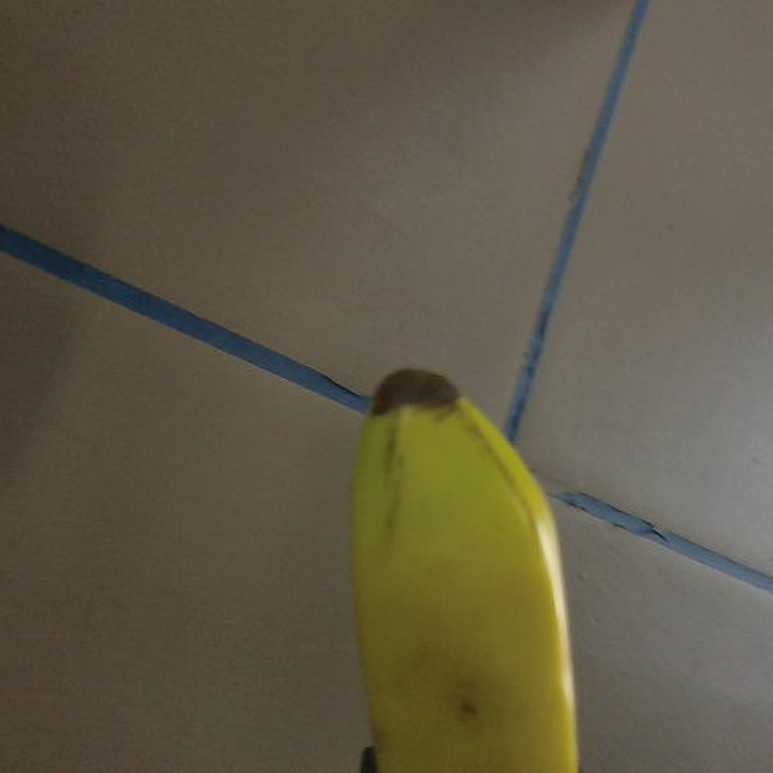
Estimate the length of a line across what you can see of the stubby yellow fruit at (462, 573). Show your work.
True size ≈ 3.7 cm
Opposite edges: (354, 583), (560, 565)
Apparent size = √((560 - 354)² + (583 - 565)²) = 207 px
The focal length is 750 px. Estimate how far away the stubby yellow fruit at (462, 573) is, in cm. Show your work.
Depth = focal length · true size / apparent size = 750 · 3.7 / 207 = 13.4 cm
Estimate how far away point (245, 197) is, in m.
0.35
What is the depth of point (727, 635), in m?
0.51
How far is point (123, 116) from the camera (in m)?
0.33
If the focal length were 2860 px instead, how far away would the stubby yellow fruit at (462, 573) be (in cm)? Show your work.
Depth = focal length · true size / apparent size = 2860 · 3.7 / 207 = 51.1 cm
